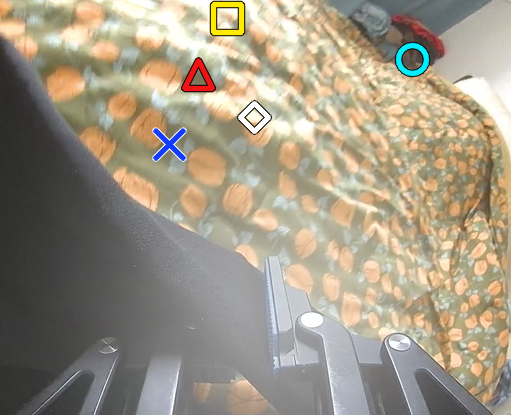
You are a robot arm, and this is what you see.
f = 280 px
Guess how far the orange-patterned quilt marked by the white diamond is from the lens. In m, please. 0.358
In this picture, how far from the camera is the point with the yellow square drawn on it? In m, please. 0.454
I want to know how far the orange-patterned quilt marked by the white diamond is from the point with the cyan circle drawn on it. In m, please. 2.110
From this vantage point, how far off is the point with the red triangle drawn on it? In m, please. 0.327
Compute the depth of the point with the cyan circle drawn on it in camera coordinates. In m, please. 1.741
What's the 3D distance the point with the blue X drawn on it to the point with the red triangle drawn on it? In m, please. 0.119
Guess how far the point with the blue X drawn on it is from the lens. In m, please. 0.272
